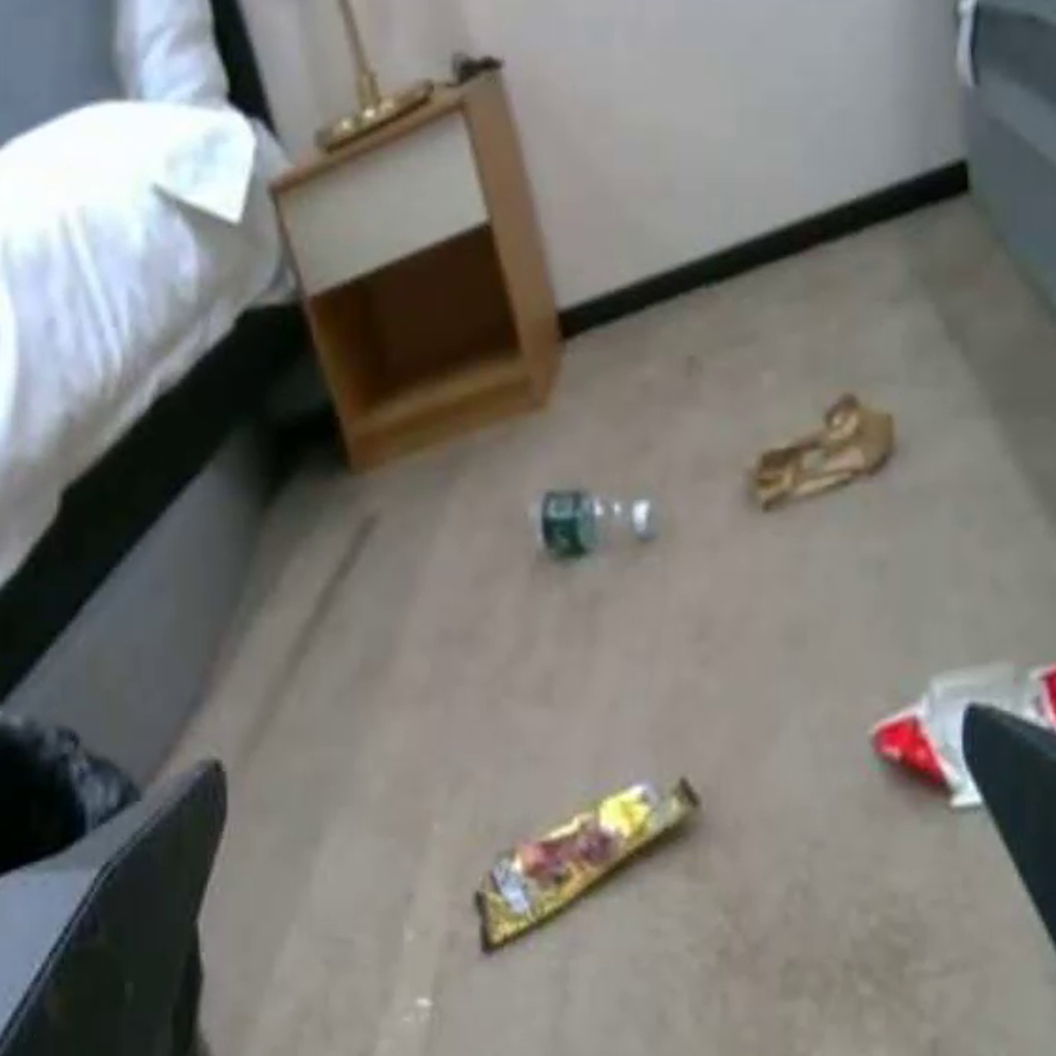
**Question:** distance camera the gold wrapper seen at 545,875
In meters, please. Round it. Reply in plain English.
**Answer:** The range from the camera to the gold wrapper seen at 545,875 is 0.82 m.

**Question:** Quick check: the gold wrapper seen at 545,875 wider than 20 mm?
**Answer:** yes

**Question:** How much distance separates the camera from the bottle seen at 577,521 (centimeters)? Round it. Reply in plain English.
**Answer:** The bottle seen at 577,521 sits 124 cm from the camera.

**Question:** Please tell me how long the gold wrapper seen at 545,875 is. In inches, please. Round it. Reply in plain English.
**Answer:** Measured along its longest side, the gold wrapper seen at 545,875 is about 8 in.

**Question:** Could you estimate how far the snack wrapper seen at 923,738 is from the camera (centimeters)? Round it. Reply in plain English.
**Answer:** The snack wrapper seen at 923,738 sits 76 cm from the camera.

